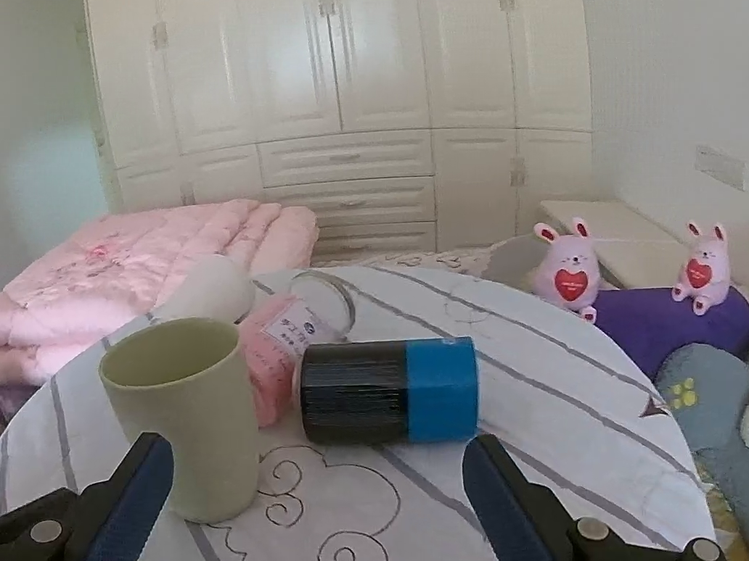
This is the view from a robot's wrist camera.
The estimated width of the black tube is 0.064 m.
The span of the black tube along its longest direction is 0.105 m.
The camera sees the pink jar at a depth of 0.303 m.
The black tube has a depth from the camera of 0.254 m.
